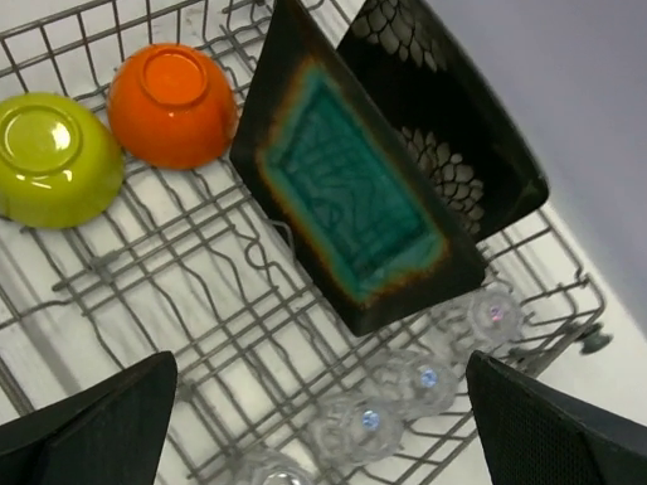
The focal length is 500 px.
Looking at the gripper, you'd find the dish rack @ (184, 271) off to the left in this shot.
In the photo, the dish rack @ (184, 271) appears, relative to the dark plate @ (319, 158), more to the left.
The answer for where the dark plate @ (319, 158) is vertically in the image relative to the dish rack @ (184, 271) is up.
